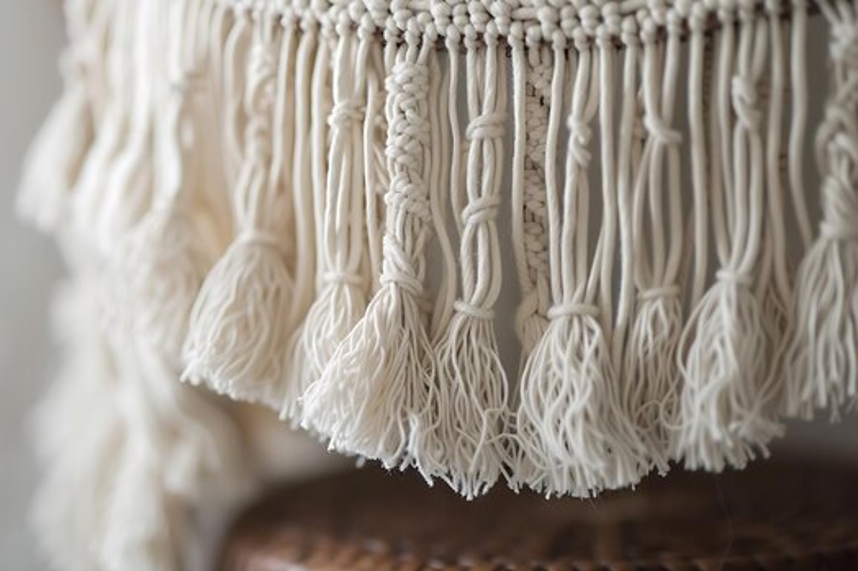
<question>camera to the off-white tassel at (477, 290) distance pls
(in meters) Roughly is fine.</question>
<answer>About 0.61 m.</answer>
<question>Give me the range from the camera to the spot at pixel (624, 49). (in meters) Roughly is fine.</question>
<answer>About 0.60 m.</answer>
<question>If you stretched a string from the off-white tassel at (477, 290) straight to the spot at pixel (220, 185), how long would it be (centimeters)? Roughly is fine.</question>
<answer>About 14 cm.</answer>
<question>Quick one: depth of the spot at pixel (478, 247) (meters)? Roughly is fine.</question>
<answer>About 0.61 m.</answer>
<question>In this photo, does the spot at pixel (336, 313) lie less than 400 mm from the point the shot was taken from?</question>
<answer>No.</answer>
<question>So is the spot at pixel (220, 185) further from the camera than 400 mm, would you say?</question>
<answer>Yes.</answer>
